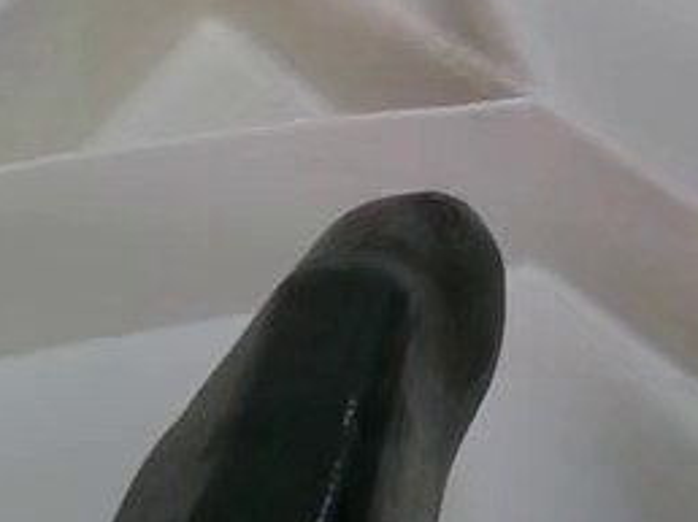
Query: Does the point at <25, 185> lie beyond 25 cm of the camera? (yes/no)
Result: no
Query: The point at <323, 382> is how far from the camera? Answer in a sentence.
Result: The range from the camera to the point at <323, 382> is 6.7 cm.
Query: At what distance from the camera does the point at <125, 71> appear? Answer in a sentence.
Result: From the lens, the point at <125, 71> is about 15.9 cm away.
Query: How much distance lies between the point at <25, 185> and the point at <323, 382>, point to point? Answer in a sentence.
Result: A string stretched from the point at <25, 185> to the point at <323, 382> would measure 7.2 cm.
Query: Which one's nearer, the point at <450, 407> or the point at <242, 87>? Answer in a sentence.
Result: Out of the point at <450, 407> and the point at <242, 87>, closest to the camera is the point at <450, 407>.
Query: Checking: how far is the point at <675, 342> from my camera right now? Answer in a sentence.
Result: The point at <675, 342> lies at roughly 12.2 cm from the camera.
